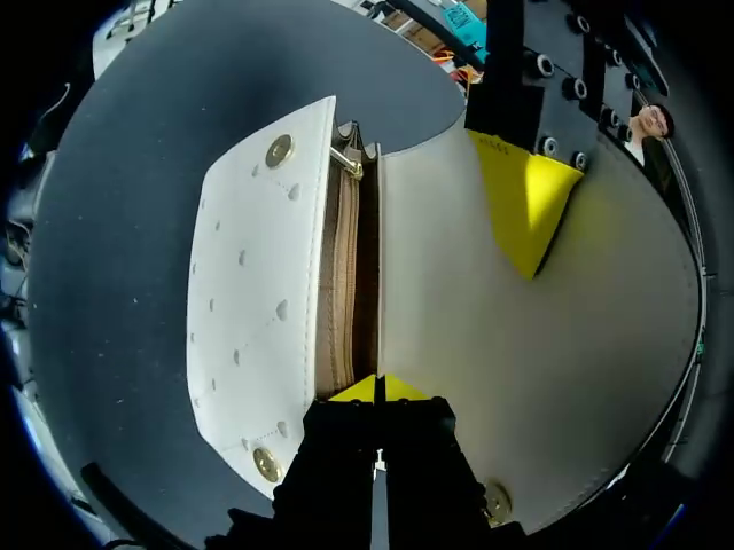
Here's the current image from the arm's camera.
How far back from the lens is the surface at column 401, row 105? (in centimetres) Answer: roughly 31.3 centimetres
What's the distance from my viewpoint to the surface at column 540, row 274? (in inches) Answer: roughly 2.5 inches
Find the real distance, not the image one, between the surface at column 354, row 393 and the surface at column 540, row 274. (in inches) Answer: roughly 3.2 inches
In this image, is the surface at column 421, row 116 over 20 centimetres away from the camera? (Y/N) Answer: Y
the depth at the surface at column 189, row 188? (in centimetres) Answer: roughly 14.3 centimetres
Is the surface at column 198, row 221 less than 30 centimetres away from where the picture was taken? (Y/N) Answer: Y
